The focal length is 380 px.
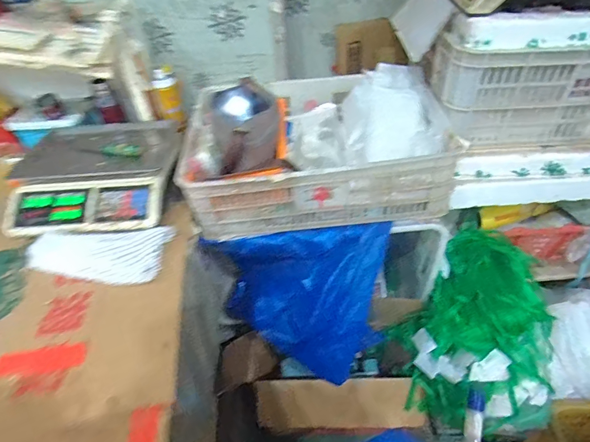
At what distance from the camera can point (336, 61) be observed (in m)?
1.195

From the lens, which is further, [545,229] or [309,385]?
[545,229]

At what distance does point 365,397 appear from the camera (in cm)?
101.5

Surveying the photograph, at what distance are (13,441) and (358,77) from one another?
3.266 feet

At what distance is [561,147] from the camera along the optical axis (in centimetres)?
90.9

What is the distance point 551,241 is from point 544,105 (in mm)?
511

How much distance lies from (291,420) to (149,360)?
0.563 metres

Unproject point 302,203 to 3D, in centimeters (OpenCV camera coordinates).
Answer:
(1.6, -3.7, 82.9)

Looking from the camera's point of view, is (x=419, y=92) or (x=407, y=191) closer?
(x=407, y=191)

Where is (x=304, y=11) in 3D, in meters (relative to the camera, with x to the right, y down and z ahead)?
(0.028, -0.607, 1.108)

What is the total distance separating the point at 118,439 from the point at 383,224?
2.102ft

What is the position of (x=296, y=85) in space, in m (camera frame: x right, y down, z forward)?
(0.005, -0.363, 1.026)

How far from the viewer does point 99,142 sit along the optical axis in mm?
1003

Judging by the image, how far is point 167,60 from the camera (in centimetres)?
104.3

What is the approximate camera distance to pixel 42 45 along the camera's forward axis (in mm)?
784

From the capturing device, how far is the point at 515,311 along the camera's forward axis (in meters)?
0.842

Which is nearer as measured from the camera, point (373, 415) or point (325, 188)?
point (325, 188)

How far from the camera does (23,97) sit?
1080 millimetres

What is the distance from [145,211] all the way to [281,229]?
29.7 cm

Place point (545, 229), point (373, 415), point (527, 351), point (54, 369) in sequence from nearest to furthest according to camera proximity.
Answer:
point (54, 369), point (527, 351), point (373, 415), point (545, 229)

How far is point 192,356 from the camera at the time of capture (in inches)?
25.57

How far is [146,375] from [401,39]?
0.932 m

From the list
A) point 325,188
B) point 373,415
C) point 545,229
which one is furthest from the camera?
point 545,229
